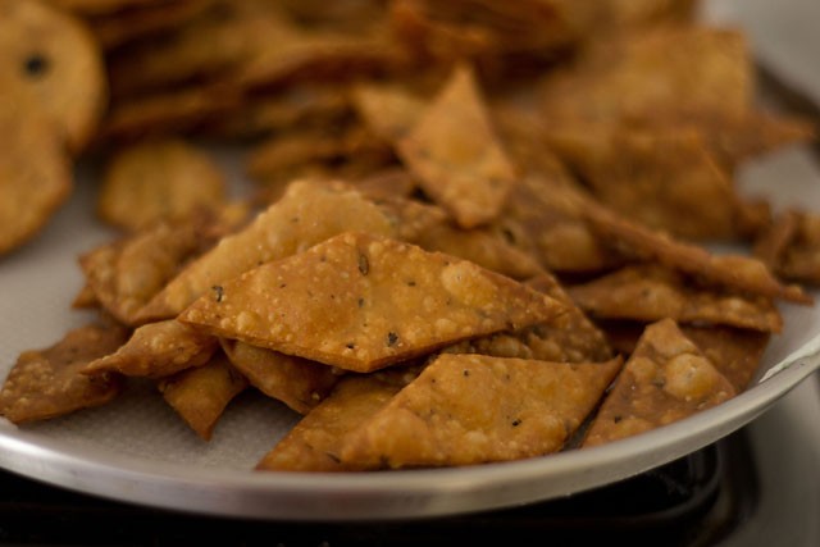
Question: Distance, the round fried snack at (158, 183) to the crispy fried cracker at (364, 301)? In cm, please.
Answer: 11.9cm

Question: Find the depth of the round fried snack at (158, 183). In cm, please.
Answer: 39.5cm

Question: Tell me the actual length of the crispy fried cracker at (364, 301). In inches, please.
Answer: 3.1in

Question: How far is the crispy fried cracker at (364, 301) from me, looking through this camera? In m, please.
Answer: 0.297m

